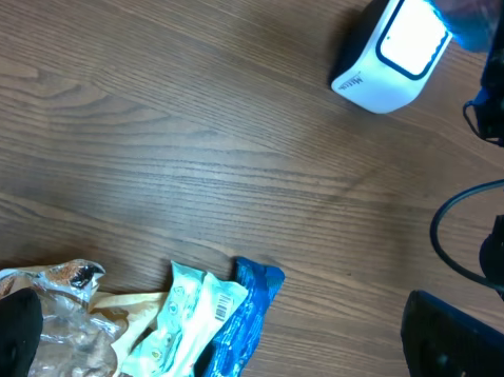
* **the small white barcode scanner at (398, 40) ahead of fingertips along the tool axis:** 33.0 cm
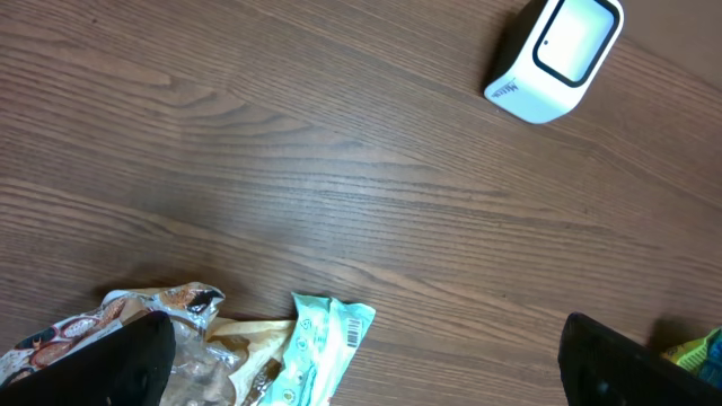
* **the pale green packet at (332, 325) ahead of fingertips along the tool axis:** 17.4 cm
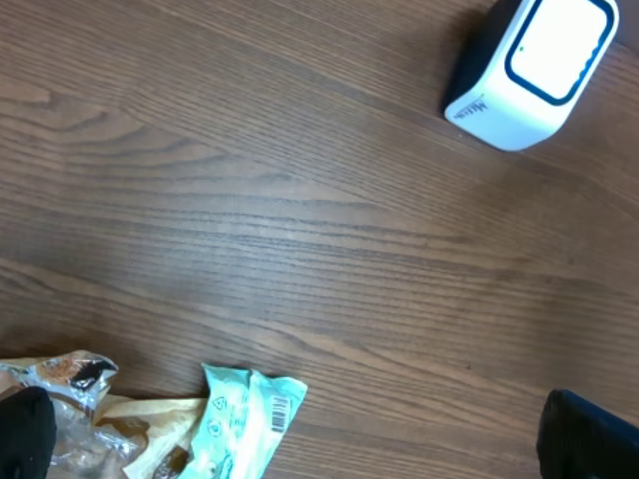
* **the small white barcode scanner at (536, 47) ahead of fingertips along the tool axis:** 32.9 cm
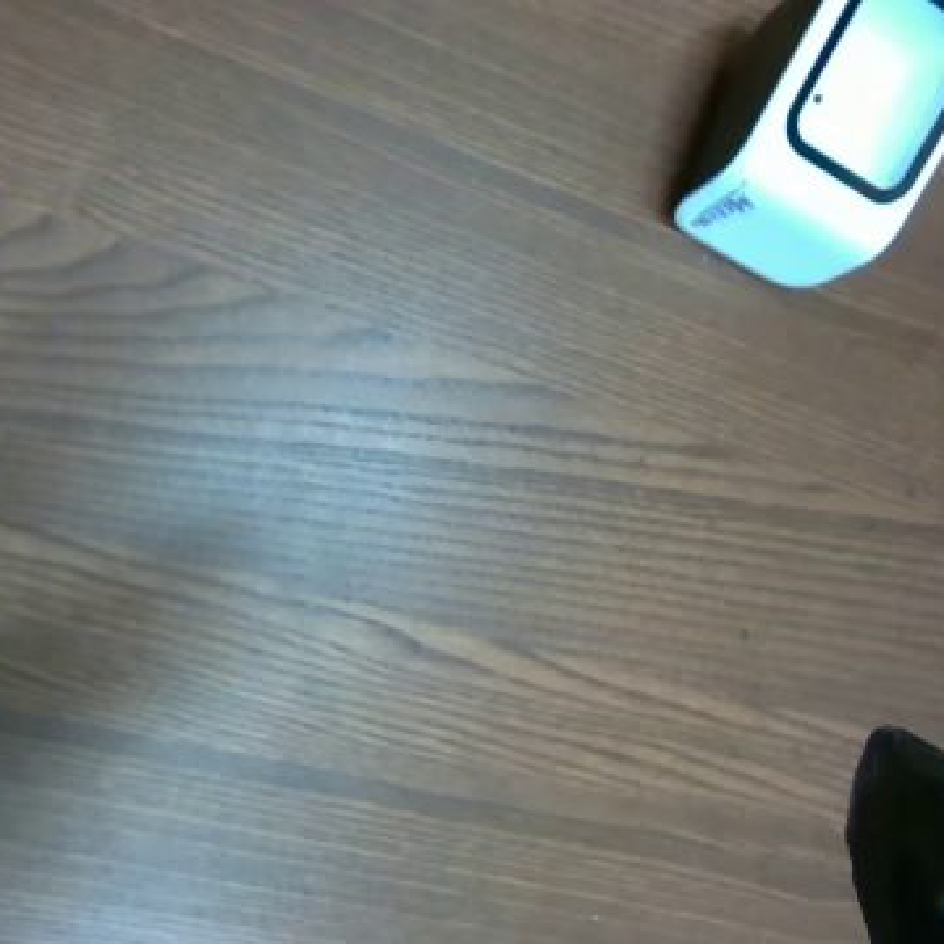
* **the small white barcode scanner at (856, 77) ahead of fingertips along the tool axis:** 33.1 cm
